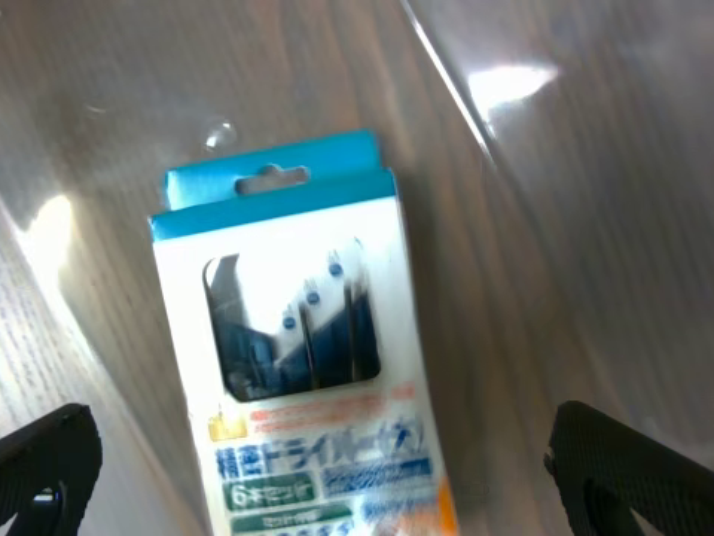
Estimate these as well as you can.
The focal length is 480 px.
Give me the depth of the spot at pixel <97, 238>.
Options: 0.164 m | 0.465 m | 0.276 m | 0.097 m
0.164 m
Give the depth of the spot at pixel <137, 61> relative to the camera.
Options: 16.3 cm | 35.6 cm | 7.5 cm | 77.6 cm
16.3 cm
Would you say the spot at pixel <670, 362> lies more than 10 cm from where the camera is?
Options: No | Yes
Yes
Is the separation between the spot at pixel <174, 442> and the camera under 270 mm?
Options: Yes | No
Yes
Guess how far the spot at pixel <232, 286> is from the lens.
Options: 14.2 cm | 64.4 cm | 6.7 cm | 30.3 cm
14.2 cm
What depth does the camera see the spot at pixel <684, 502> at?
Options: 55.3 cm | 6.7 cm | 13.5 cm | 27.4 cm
6.7 cm
